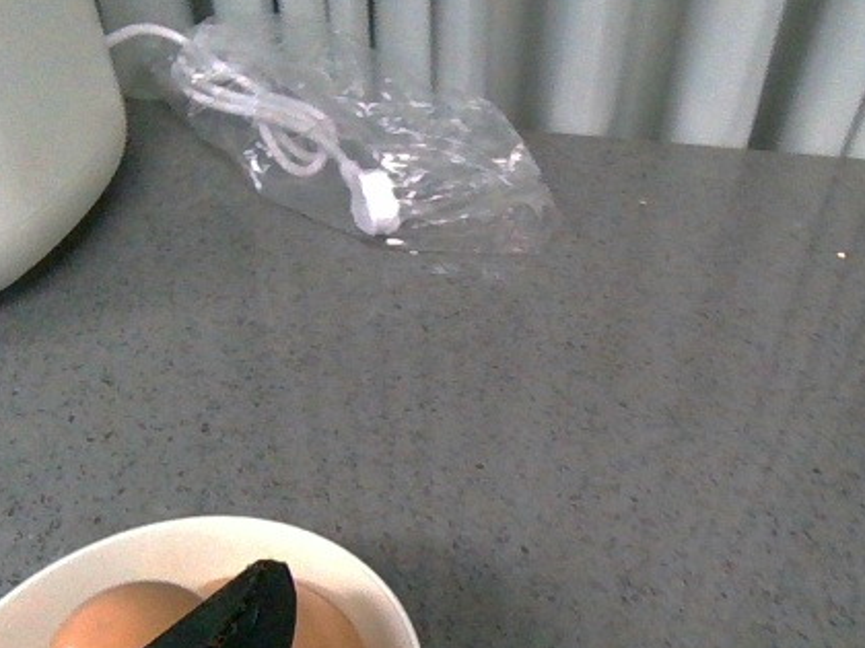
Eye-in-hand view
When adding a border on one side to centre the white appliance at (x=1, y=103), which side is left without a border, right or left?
right
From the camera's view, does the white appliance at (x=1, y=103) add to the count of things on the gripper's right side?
no
